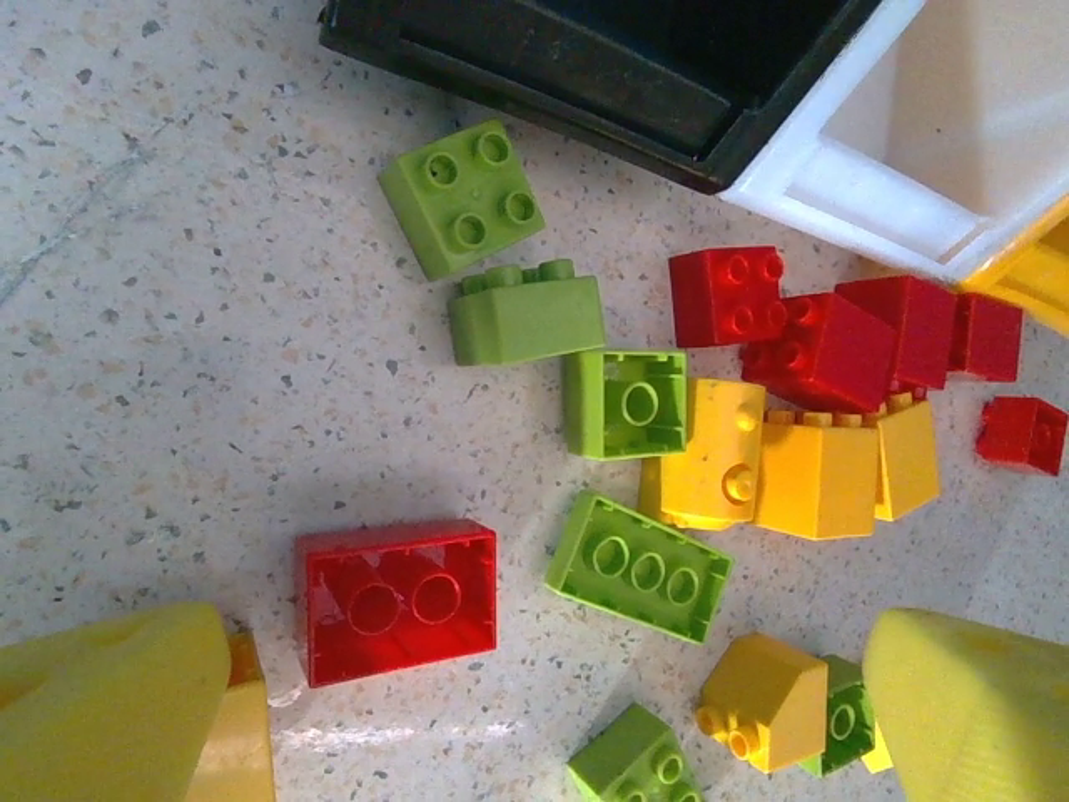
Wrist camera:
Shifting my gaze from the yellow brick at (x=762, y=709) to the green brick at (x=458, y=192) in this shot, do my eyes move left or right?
left
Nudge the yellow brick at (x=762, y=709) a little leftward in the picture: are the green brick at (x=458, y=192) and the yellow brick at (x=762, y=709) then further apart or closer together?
closer together
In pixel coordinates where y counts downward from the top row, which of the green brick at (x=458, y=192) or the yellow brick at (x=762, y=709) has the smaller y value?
the green brick
